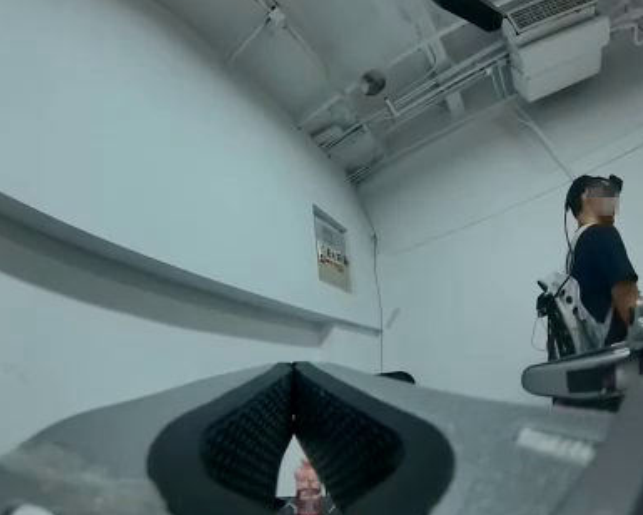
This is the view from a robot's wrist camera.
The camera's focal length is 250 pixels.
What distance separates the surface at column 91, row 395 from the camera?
About 50 cm.
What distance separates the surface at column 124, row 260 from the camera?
About 66 cm.
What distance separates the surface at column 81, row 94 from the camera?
About 51 cm.
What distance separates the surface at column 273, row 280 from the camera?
About 110 cm.
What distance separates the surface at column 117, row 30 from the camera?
About 66 cm.
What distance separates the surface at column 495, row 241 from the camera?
About 174 cm.
